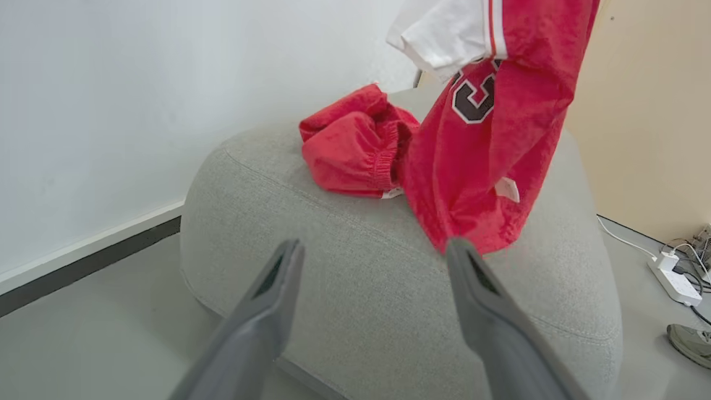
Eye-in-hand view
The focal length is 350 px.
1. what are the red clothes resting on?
a grey fabric seat
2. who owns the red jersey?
can't tell from the photo
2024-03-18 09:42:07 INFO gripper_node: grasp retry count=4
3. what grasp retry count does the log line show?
4
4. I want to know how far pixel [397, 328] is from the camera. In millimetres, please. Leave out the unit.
361
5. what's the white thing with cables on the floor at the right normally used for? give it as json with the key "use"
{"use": "supplying power to several plugged-in devices"}
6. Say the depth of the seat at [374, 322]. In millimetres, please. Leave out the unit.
371
